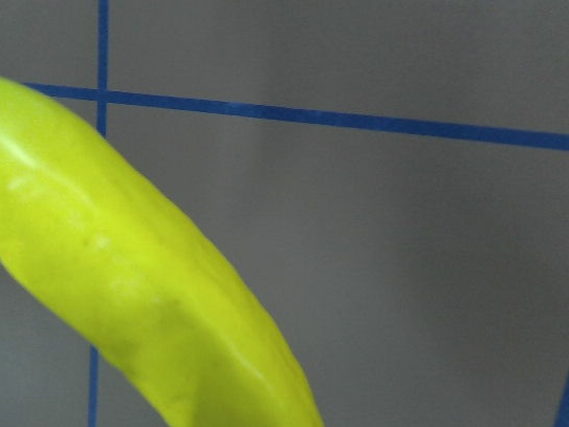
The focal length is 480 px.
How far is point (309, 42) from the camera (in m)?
0.35
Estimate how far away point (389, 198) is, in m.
0.36
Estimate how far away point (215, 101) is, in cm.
39.0
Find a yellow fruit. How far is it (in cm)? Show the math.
Position in the image: (83, 231)
Edge pixels: (77, 330), (192, 222)
Size in pixels = √((192 − 77)² + (330 − 222)²) = 158 px
True size ≈ 3.7 cm
Distance = focal length × true size / size in pixels = 480 × 3.7 / 158 = 11.2 cm
